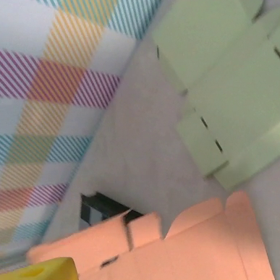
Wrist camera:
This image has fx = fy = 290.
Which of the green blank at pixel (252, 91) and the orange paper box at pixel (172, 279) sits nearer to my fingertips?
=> the orange paper box
